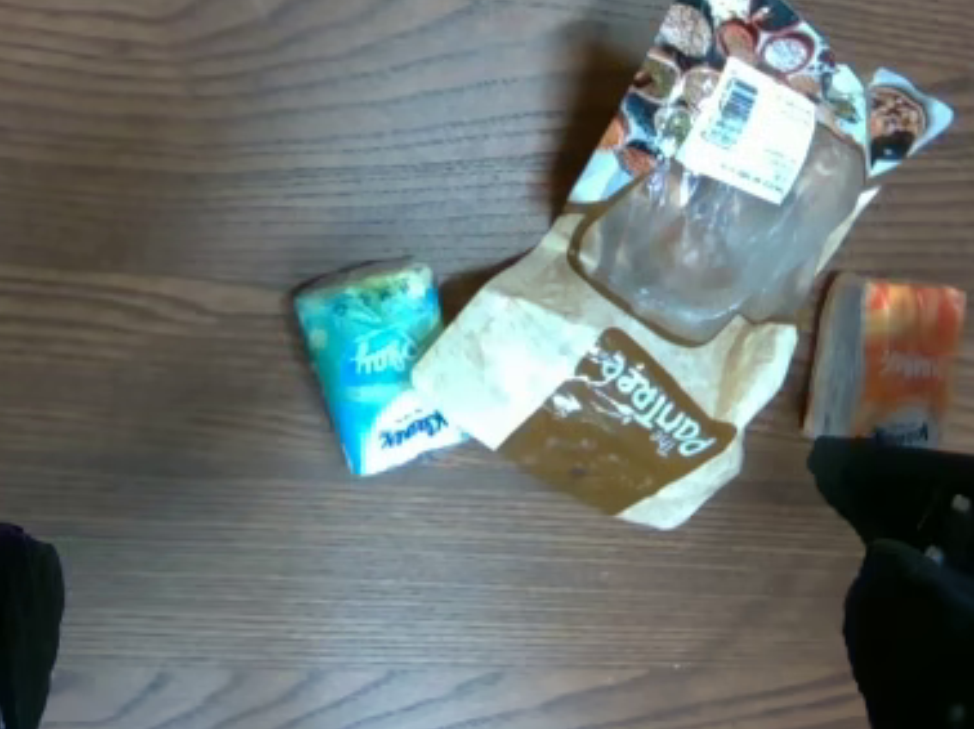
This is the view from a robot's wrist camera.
From one end to the other, the packet at 606,364 is roughly 188 mm.
The breadth of the packet at 606,364 is about 105 mm.
In camera coordinates, the packet at 606,364 has a depth of 305 mm.
